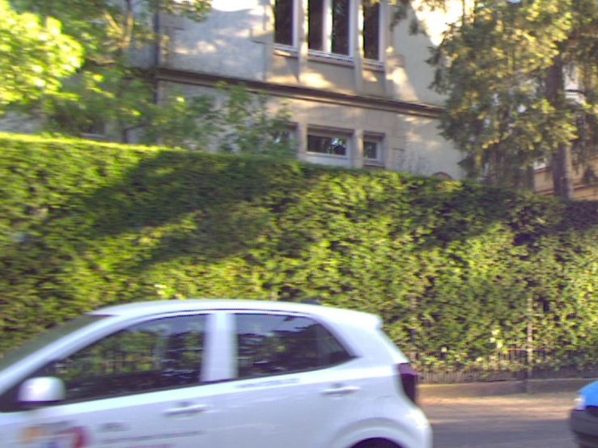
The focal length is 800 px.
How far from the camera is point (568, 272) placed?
12.7 meters

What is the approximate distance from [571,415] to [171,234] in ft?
19.0

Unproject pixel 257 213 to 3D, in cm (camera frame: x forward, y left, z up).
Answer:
(1106, 51, 13)

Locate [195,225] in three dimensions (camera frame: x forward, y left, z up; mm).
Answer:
(10793, 1279, -28)

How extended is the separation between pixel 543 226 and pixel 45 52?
7.52 metres

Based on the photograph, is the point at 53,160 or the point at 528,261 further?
the point at 528,261

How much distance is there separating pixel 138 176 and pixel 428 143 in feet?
30.4

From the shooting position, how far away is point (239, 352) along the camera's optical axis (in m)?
4.85

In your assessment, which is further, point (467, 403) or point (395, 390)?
point (467, 403)

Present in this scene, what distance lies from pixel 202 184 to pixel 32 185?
6.35 ft

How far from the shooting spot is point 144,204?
10.6 metres

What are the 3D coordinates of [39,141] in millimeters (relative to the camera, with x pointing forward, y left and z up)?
(10334, 2966, 903)

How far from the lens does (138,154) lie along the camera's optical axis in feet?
34.8

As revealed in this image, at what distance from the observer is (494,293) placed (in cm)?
1214

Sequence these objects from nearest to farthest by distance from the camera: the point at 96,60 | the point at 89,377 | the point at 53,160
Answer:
1. the point at 89,377
2. the point at 53,160
3. the point at 96,60

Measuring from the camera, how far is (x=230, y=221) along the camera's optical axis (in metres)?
11.0

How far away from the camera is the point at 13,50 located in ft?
37.4

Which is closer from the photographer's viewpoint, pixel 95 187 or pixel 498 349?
pixel 95 187

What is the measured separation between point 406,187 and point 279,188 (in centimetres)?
205

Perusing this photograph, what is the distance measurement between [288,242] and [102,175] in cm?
244

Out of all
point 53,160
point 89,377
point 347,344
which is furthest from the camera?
point 53,160

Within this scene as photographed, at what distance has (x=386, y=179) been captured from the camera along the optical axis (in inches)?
458

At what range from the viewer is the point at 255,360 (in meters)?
4.84
